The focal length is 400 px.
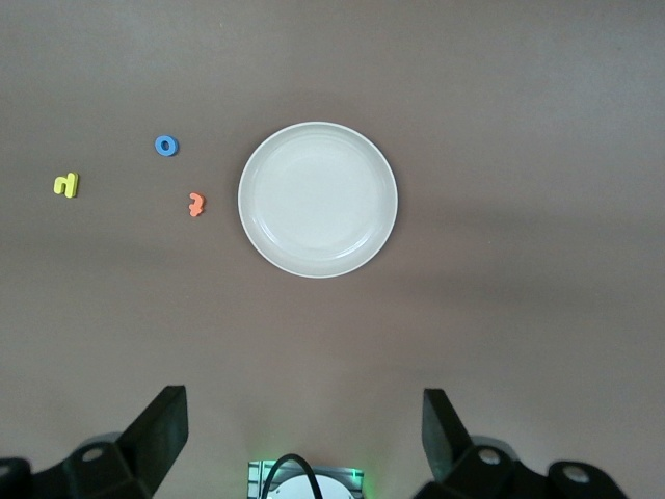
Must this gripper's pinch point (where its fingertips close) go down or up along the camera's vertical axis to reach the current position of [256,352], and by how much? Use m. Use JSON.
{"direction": "down", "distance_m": 0.093}

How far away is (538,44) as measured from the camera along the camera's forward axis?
1.515ft

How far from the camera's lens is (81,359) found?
0.612 metres

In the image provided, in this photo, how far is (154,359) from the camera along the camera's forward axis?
2.004 ft

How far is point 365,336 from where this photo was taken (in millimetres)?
594

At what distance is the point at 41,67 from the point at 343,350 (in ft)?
1.745

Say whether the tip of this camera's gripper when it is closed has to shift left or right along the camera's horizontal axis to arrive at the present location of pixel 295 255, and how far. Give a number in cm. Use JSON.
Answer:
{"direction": "left", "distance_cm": 4.2}

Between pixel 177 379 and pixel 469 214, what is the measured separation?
0.499 metres

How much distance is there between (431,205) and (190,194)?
31.5 cm

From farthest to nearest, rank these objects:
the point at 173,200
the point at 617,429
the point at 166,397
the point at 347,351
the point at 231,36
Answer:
1. the point at 617,429
2. the point at 347,351
3. the point at 173,200
4. the point at 231,36
5. the point at 166,397

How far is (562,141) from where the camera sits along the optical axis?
0.498m

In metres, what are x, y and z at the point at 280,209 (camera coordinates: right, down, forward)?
(-0.072, -0.054, 0.526)

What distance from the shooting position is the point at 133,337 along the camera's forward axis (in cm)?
59.8

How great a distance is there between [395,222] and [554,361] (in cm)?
33.3

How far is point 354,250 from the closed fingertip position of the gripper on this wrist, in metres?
0.381

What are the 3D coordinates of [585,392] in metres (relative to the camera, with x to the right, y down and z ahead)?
(0.393, 0.222, 0.625)

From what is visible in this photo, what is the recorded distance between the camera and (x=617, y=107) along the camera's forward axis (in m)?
0.484

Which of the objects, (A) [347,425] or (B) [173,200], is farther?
(A) [347,425]

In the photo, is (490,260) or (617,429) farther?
(617,429)

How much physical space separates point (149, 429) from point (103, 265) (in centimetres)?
51.7

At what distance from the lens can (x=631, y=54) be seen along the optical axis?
0.465m

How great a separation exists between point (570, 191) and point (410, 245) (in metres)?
0.218

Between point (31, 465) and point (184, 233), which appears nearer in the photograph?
point (184, 233)

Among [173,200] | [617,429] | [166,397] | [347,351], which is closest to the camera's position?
[166,397]

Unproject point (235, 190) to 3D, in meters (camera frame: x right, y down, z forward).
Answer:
(-0.129, -0.078, 0.522)

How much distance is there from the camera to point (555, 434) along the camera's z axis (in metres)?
0.653

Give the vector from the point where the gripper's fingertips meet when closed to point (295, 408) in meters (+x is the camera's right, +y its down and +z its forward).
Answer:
(-0.052, 0.190, 0.475)
